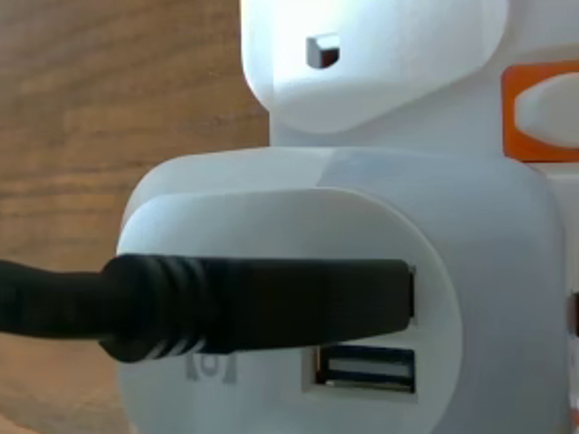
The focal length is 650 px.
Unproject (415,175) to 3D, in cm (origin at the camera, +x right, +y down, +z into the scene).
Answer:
(1.5, -0.5, 8.1)

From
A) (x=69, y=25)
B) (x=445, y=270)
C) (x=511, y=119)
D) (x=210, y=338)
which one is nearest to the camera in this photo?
(x=210, y=338)

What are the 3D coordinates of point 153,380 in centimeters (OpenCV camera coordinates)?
(-2.0, 2.4, 9.5)

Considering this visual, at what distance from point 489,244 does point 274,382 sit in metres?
0.033

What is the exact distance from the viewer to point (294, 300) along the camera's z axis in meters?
0.058

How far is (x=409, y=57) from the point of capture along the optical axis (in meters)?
0.109

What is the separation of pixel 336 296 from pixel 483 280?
0.91 inches

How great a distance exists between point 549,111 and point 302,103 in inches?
1.59

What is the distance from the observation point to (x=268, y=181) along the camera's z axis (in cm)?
8.8

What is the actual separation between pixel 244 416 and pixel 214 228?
0.026 m

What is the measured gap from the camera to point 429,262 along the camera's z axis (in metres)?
0.076

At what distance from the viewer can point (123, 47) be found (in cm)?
17.4

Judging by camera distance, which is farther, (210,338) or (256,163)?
(256,163)

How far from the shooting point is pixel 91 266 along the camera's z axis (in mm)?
178

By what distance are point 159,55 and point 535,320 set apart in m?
0.122

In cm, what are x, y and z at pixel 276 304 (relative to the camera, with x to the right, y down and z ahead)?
(-0.1, 0.8, 5.7)

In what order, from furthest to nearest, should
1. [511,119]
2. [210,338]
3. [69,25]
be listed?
[69,25], [511,119], [210,338]

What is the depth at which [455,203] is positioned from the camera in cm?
7.9

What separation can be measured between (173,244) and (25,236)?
0.115 metres

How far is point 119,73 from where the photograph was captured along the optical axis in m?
0.174

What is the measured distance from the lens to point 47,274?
0.046 m

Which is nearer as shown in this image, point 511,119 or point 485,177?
point 485,177
